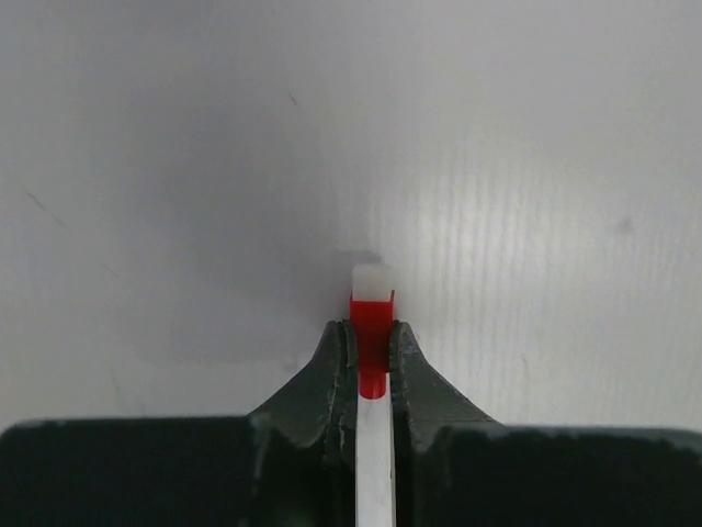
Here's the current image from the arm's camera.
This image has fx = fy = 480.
[request] Tell me the distance from the viewpoint to pixel (149, 157). Give it in inches. No need to be exact. Spell it out.
[reply] Five inches
[request] What's the 3D distance pixel (403, 323) to pixel (93, 52) in inches? No need to be exact. Spell it out.
[reply] Four inches
[request] Work out how far pixel (568, 287) is from the camera's viewpoint. Give it in inches. No need to be exact. Spell it out.
[reply] Six inches
[request] i need the depth for pixel (523, 113)
Give it in inches. No need to be exact. Spell it out.
[reply] Five inches
